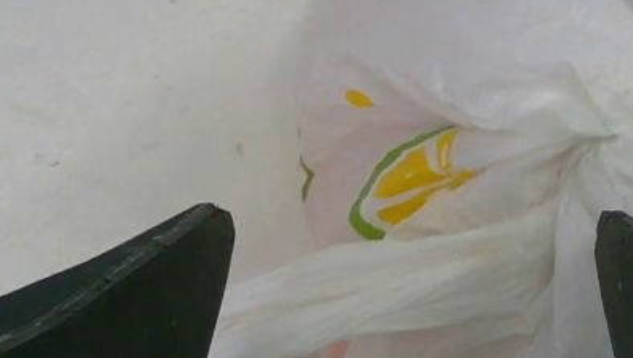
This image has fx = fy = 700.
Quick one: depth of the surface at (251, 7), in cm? Somewhere near 39.1cm.
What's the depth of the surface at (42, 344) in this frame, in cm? About 8.8cm.
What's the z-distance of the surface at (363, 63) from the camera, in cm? It's about 22.6cm away.
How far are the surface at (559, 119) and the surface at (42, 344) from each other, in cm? Somewhere around 13.0cm.
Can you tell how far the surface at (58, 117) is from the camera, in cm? Somewhere near 36.4cm.
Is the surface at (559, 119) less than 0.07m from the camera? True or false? False.
